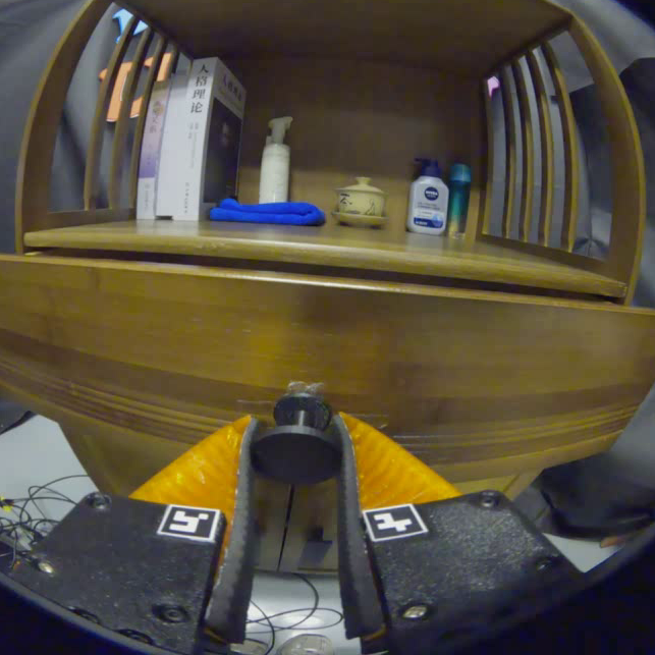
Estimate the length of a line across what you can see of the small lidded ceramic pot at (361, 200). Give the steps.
True span ≈ 7.1 cm
Edge pixels: (337, 200), (386, 204)
Span in pixels = √((386 - 337)² + (204 - 200)²) = 49 px
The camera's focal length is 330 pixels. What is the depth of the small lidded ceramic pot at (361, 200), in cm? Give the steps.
Depth = focal length · true span / span in pixels = 330 · 7.1 / 49 = 47.8 cm
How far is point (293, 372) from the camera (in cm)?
14.1
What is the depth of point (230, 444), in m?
0.111
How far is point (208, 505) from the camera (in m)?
0.072
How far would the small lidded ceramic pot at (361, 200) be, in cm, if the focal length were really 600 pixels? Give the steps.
Depth = focal length · true span / span in pixels = 600 · 7.1 / 49 = 86.9 cm
